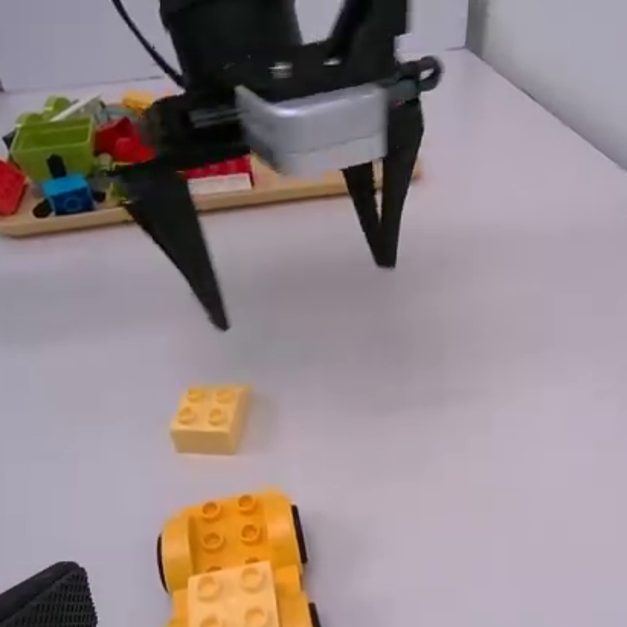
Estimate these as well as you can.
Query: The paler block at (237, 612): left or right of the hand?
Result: left
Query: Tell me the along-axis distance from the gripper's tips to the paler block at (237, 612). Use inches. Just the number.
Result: 3
